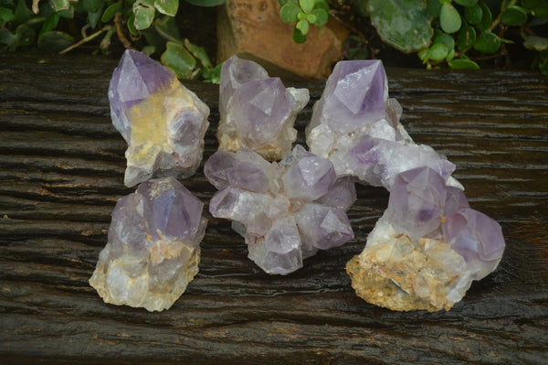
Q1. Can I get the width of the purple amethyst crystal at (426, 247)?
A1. 7.3 cm

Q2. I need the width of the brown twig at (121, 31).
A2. 0.4 cm

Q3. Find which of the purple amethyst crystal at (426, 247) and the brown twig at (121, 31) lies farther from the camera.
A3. the brown twig

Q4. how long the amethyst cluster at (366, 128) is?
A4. 9.2 cm

